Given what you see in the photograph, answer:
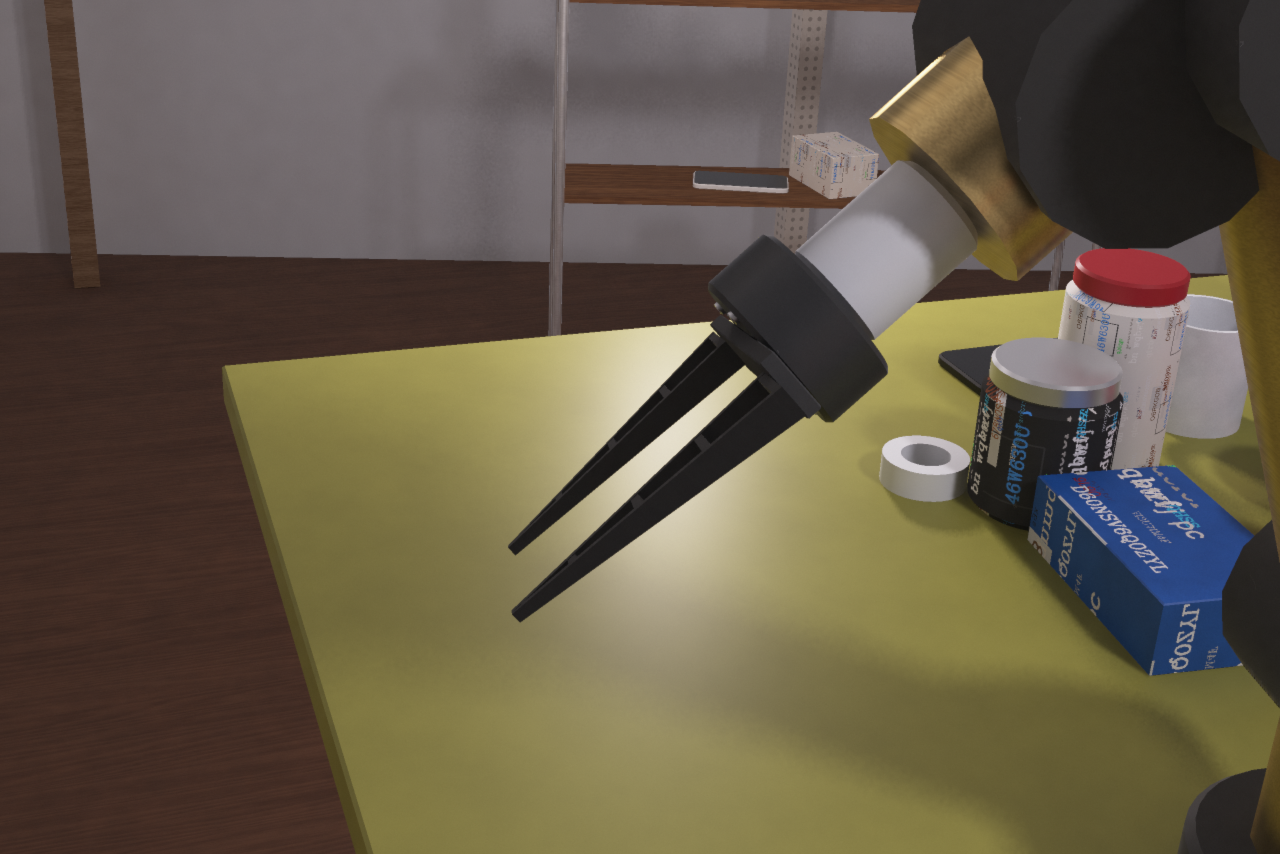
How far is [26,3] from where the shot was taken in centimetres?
373.3

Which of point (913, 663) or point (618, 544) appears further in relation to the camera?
point (913, 663)

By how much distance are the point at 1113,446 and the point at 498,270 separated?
3066 mm

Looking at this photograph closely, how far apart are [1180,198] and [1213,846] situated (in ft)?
1.017

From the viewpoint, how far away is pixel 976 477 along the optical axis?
1052mm

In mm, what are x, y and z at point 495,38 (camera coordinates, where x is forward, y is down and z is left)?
(3836, -872, 324)

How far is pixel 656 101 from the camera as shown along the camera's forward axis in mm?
3924

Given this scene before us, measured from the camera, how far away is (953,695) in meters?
0.878

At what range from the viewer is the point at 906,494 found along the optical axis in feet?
3.515

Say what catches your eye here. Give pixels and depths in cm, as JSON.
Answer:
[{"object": "box", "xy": [1143, 560], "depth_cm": 92.3}]

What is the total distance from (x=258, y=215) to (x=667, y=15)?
1.052 meters

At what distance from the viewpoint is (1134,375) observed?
1.062 meters

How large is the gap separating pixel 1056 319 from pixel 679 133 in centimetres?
267.8

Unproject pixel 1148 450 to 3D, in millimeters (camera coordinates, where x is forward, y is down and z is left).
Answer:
(1091, 15, -324)

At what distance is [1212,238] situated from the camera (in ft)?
13.670

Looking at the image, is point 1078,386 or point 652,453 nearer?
point 1078,386

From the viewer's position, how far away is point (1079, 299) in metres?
1.066

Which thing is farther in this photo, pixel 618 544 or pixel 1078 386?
pixel 1078 386
